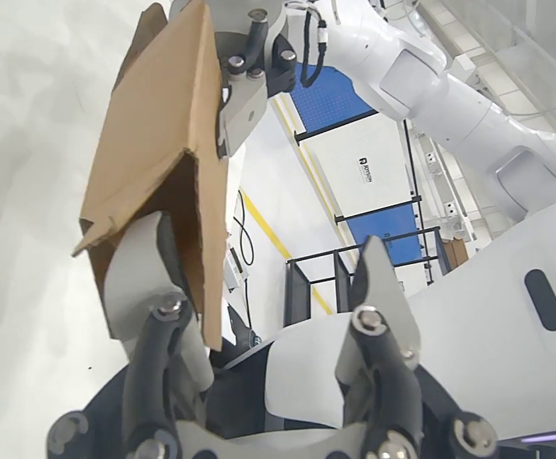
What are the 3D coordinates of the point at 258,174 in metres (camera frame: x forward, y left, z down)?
(2.357, 0.146, -0.405)

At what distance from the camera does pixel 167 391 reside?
0.07m

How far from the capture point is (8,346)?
0.686 feet

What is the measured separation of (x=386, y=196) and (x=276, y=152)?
67.55 inches

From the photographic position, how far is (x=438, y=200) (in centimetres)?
448.1

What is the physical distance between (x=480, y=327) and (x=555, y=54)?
5.66m

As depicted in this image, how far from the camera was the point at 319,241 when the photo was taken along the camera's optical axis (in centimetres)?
335.4

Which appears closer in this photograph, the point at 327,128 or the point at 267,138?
the point at 267,138

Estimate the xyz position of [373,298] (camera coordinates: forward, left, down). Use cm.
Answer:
(9.7, -2.9, 2.1)

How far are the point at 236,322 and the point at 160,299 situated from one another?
935mm

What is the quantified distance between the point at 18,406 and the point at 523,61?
20.410 feet

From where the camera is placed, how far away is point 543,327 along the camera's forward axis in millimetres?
309

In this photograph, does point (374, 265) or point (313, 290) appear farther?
point (313, 290)

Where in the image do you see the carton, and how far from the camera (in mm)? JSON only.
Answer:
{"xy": [154, 140], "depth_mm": 110}

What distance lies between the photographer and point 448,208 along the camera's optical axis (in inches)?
176.62

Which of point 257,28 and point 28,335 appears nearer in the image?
point 257,28

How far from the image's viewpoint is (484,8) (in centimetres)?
486.5

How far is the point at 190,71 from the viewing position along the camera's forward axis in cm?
12.1
